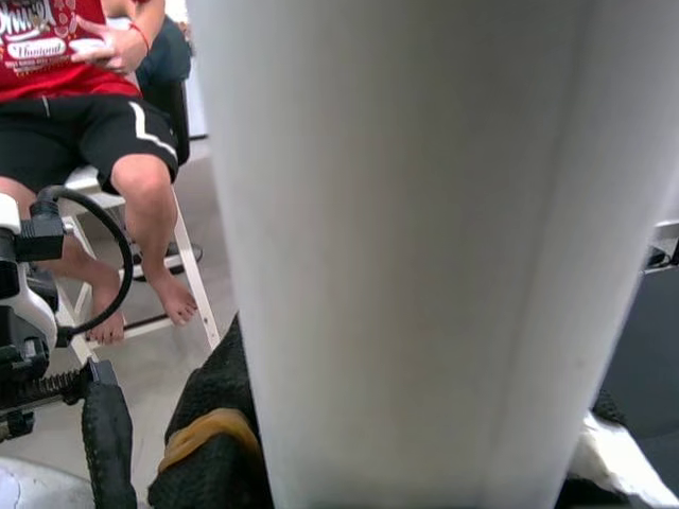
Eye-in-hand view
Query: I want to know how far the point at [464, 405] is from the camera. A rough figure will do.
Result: The photo places the point at [464, 405] at a depth of 54 millimetres.
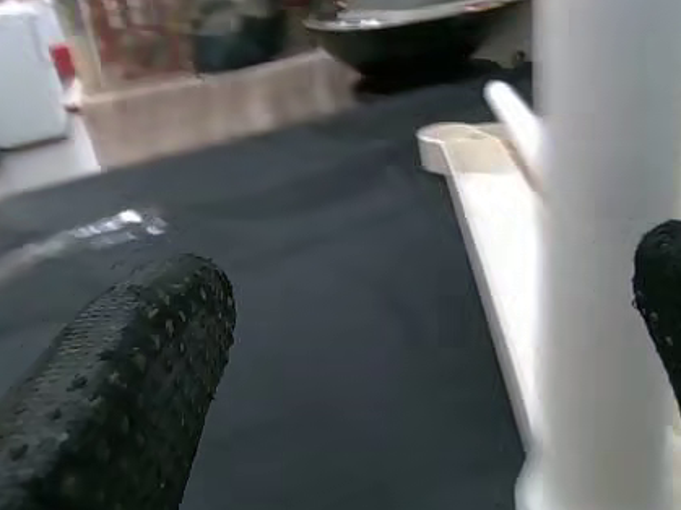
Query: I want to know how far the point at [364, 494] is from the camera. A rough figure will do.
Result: The photo places the point at [364, 494] at a depth of 300 millimetres.
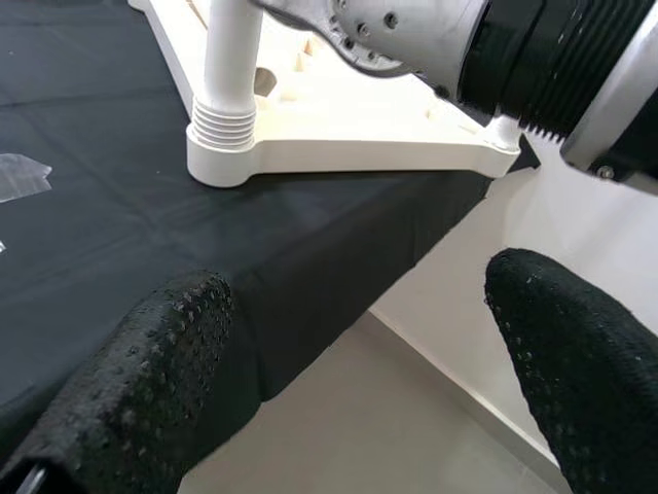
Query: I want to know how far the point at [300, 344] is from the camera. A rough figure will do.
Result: The photo places the point at [300, 344] at a depth of 334 millimetres.
